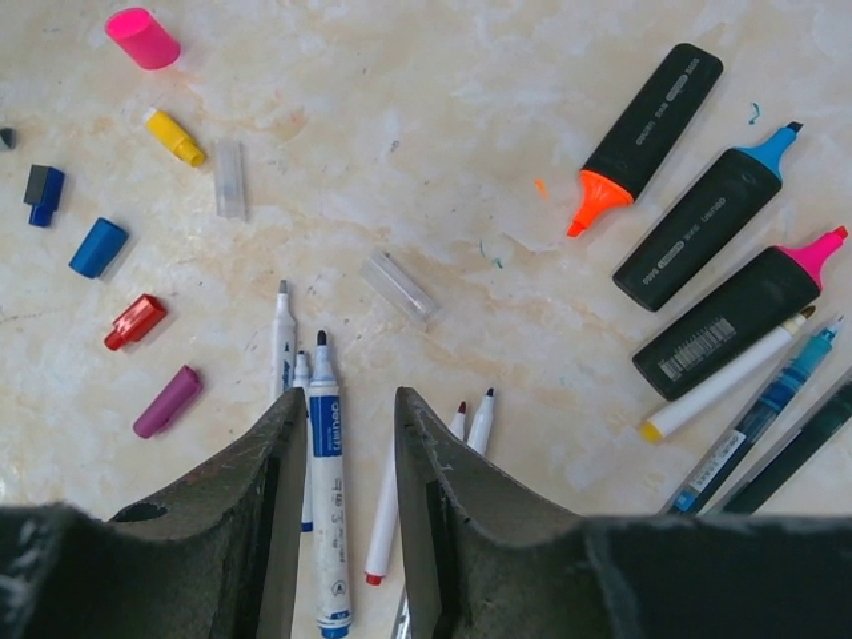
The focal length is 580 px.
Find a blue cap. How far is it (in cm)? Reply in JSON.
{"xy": [105, 240], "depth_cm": 30.2}
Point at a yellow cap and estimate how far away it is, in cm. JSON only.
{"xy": [164, 127], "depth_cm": 30.2}
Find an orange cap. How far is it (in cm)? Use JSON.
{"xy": [603, 196], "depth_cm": 25.3}
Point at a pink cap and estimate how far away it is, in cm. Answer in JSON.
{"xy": [180, 393], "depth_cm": 28.6}
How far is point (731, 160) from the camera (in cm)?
24.3
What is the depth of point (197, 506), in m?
0.077
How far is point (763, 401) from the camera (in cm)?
23.8
